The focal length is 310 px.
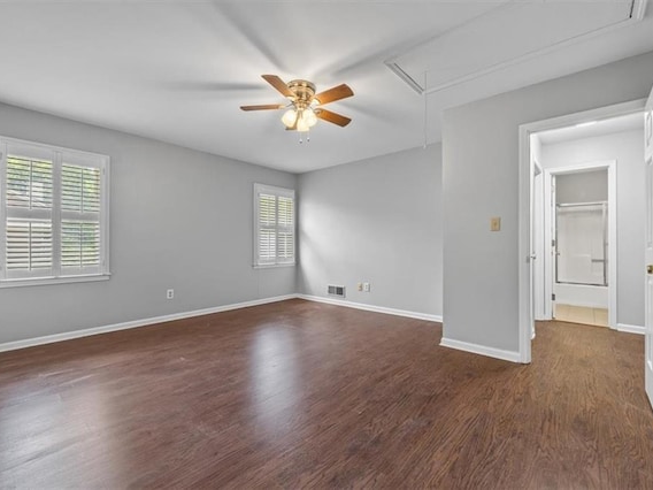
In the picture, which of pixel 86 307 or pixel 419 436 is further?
pixel 86 307

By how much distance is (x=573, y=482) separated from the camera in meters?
1.40

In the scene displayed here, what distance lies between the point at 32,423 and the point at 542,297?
5.45m

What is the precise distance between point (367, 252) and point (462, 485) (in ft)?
13.2

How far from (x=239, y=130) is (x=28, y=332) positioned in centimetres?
322

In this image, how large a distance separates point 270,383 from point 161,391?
0.81 meters

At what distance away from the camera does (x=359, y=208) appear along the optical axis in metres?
5.40

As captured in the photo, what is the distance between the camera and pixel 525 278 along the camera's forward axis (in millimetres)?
2764

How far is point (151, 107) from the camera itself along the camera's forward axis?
339 centimetres

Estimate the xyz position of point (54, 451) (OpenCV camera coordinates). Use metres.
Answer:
(-1.45, 1.10, 1.73)

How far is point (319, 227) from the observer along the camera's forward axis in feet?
19.8

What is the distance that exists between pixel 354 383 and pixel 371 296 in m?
2.81

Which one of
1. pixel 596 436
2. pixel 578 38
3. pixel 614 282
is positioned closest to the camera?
pixel 596 436

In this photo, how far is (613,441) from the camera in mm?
1670

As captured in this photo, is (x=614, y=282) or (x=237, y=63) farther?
(x=614, y=282)

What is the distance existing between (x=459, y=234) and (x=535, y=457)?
2048 mm

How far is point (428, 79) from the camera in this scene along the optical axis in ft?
8.95

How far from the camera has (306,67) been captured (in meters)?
2.53

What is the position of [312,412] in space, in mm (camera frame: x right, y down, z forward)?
(-89, 1102, 2062)

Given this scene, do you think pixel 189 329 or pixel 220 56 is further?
pixel 189 329

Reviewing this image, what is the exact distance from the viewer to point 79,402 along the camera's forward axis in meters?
2.27

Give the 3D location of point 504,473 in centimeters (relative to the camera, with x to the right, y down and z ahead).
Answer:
(86, 110, 147)

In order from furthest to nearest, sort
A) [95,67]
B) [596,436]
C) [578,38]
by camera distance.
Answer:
[95,67], [578,38], [596,436]
